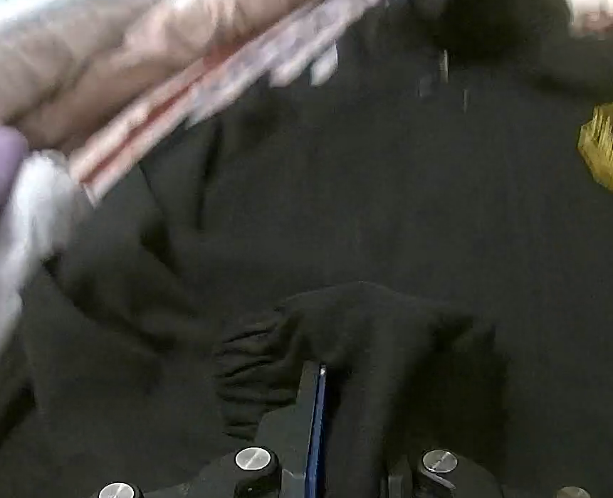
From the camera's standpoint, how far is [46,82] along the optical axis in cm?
59.1

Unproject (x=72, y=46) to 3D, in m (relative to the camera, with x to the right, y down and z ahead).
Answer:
(-0.396, -0.338, 0.598)

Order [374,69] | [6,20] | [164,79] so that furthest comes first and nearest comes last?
1. [164,79]
2. [6,20]
3. [374,69]

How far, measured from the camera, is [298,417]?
3.86 inches

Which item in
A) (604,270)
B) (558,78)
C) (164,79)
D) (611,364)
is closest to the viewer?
(611,364)

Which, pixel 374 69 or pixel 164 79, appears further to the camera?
pixel 164 79

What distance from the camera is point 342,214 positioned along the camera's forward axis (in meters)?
0.24

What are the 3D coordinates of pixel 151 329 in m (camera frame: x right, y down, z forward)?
(-0.078, 0.039, 0.206)

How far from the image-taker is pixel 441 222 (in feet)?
0.71

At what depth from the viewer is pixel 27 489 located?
0.18m

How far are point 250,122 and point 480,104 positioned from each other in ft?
0.58

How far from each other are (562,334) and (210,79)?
2.079 ft

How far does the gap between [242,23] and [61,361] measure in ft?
2.48

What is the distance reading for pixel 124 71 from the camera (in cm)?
67.5

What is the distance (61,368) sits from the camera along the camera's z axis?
0.19 m

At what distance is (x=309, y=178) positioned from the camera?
0.27 metres

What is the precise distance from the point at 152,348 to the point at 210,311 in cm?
3.5

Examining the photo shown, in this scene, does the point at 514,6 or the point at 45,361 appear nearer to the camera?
the point at 45,361

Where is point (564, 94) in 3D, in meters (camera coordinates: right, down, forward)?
(0.184, -0.115, 0.263)

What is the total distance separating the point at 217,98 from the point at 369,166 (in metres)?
0.35

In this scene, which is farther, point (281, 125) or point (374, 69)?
point (374, 69)

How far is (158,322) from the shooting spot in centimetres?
20.9

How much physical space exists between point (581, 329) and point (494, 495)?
0.360 feet
